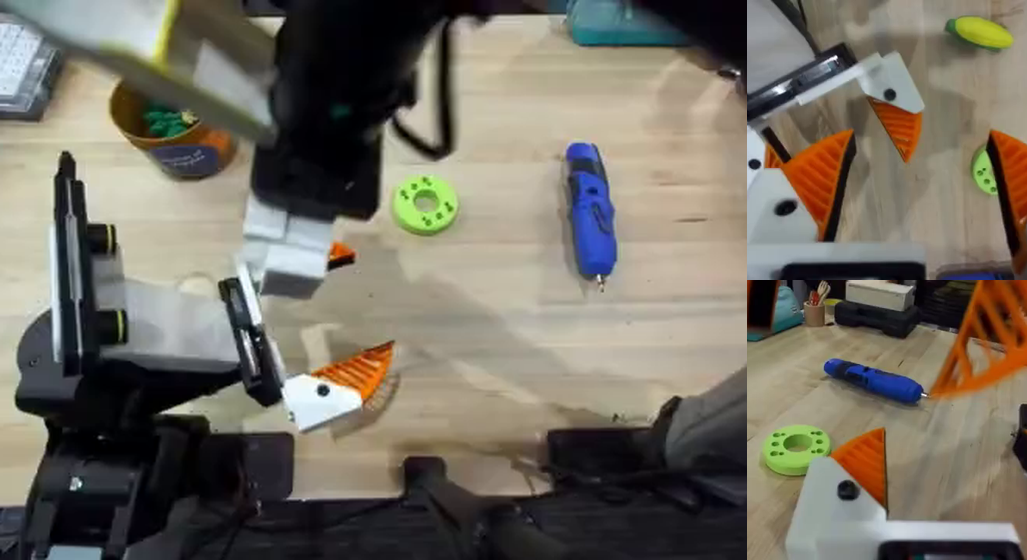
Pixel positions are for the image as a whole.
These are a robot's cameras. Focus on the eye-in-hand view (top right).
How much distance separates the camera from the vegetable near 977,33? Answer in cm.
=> Approx. 36.4 cm.
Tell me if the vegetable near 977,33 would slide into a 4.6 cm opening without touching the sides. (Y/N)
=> Y.
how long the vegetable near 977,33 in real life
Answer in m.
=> Approx. 0.088 m.
